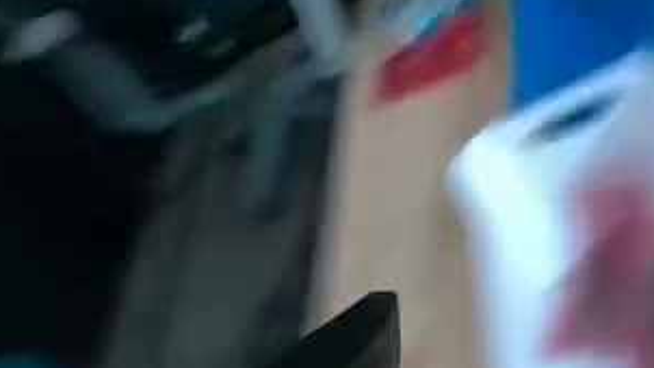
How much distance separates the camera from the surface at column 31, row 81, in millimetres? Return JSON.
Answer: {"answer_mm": 2392}
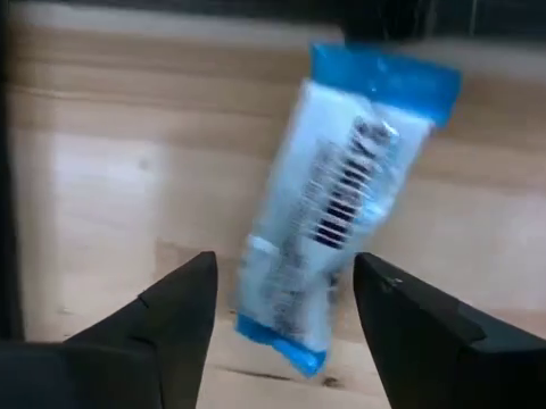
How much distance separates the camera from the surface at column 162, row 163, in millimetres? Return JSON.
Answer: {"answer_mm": 114}
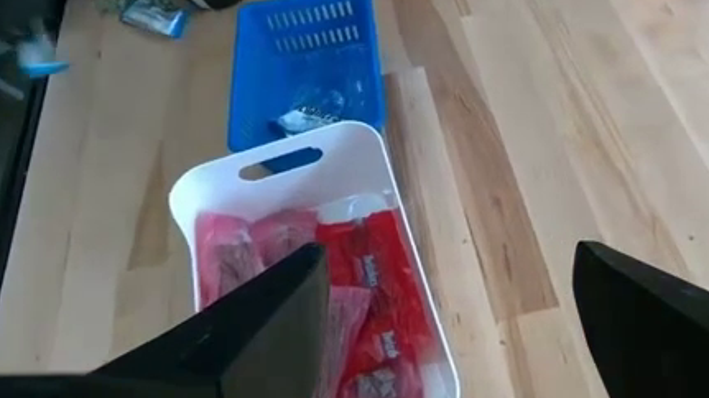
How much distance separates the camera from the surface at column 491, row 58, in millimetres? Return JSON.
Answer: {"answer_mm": 448}
